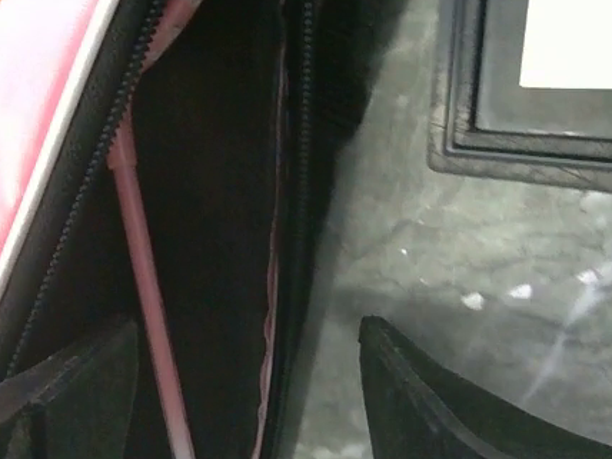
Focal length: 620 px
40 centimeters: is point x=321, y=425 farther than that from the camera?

Nope.

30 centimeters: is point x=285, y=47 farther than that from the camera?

Nope.

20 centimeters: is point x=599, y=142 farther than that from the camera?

Nope.

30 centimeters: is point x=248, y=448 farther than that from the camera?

Nope.

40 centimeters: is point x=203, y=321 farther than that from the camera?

Nope.

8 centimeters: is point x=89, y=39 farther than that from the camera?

Yep.

